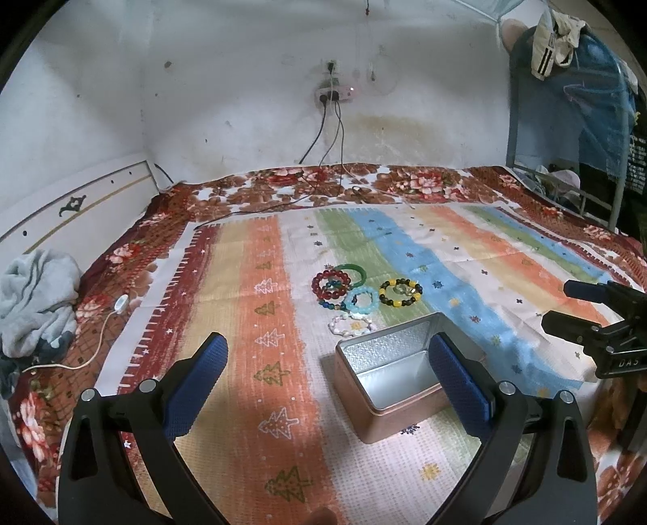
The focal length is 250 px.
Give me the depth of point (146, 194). Looks like 35.3in.
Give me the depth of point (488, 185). Looks like 42.9in.
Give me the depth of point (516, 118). Looks like 41.4in.
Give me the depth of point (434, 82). Looks like 38.5in.
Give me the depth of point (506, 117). Looks like 42.9in.
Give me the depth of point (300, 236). Looks like 25.7in.
